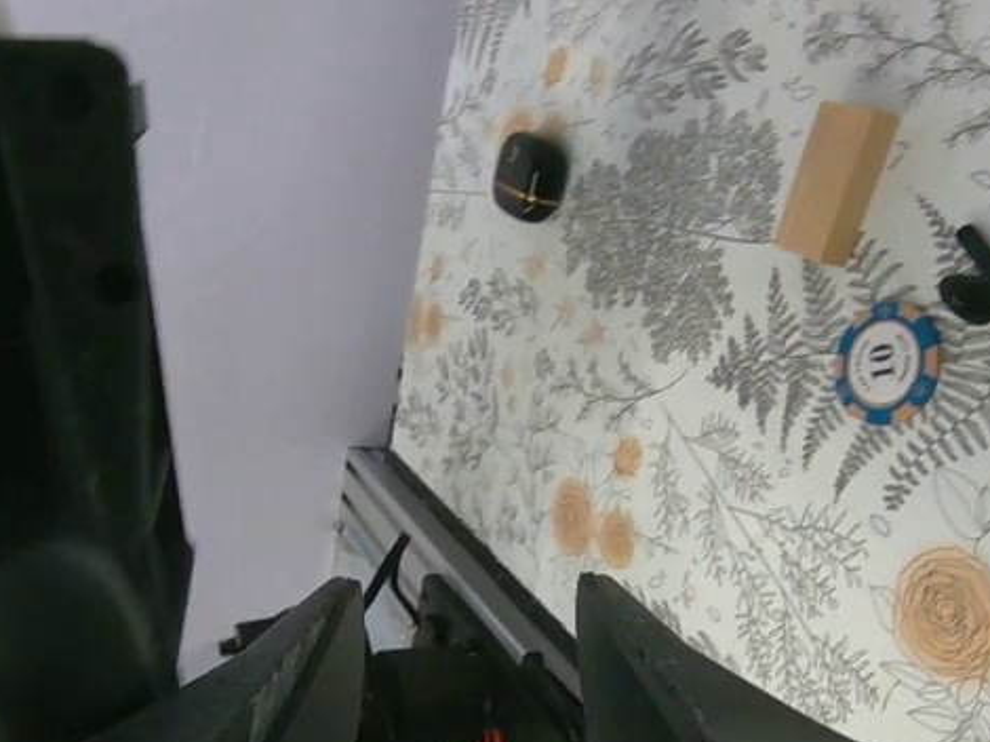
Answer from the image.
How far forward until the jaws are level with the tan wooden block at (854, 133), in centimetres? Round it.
19 cm.
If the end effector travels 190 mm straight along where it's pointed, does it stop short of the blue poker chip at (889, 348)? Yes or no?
No.
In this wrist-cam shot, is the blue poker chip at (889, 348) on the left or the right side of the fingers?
Right.
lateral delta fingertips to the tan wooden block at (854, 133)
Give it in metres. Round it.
Right 0.12 m.
